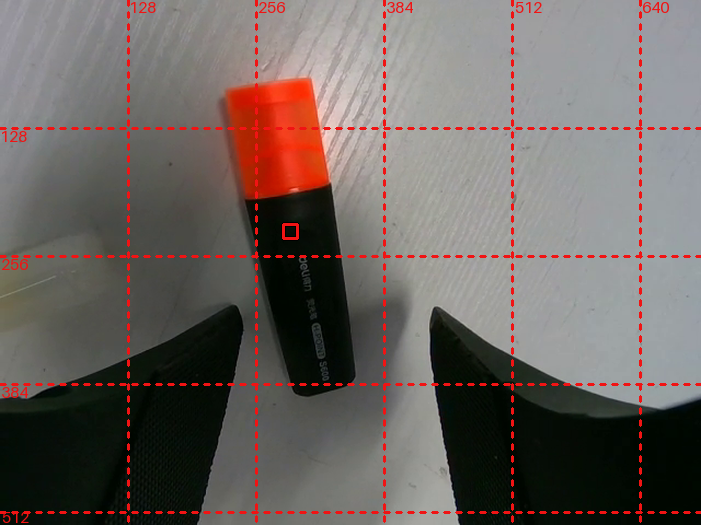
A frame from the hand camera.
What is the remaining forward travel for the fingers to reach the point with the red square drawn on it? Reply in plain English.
For the fingertips to be even with the point with the red square drawn on it, the arm must advance 1.1 centimeters.
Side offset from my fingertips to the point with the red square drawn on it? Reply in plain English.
Seen from the wrist camera, the point with the red square drawn on it is offset from the fingertips by 1.3 centimeters left.
